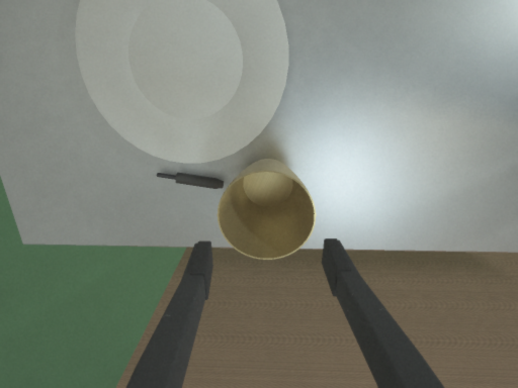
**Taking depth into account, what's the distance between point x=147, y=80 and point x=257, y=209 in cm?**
14

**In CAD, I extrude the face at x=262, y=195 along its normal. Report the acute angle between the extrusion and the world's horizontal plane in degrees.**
90

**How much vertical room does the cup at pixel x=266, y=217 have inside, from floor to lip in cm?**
7

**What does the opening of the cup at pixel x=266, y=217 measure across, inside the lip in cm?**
7

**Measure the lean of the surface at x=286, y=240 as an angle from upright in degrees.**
7

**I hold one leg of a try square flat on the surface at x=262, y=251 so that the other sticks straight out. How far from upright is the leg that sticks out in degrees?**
85

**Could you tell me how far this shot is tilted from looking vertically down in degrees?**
22

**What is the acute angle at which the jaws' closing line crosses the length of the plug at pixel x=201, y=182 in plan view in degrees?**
9

